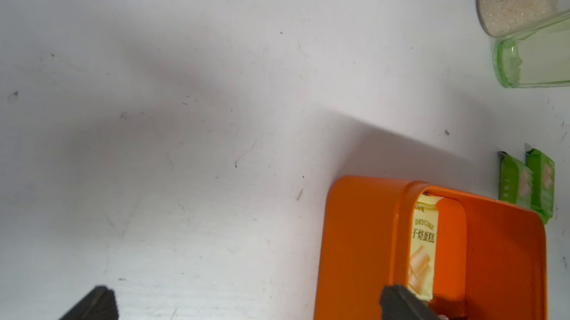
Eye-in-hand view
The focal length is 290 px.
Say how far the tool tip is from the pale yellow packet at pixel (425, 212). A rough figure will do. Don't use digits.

one hundred ninety-one millimetres

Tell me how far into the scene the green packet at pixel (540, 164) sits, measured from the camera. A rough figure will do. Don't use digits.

three hundred fifty-two millimetres

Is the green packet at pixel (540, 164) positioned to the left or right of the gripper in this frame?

right

